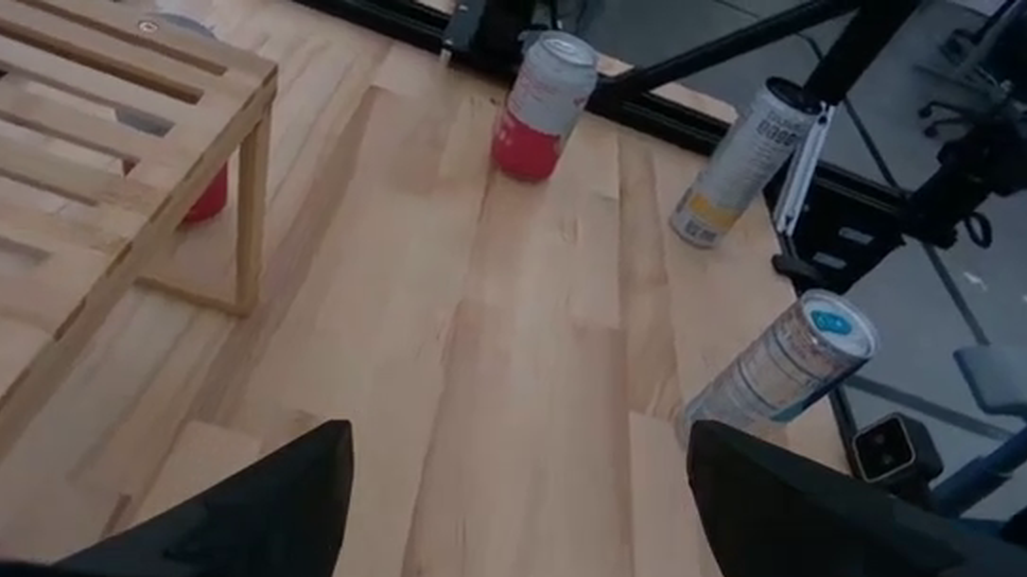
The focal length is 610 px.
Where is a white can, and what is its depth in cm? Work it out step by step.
Pixel: (816, 347)
Opposite edges: (746, 348), (804, 410)
Size in the image = sqrt((804 - 746)^2 + (410 - 348)^2) = 85 px
Actual size ≈ 5.1 cm
Depth = focal length * actual size / size in the image = 610 * 5.1 / 85 = 36.6 cm
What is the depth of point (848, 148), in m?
3.35
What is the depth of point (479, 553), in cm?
34.7
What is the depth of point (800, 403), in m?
0.38
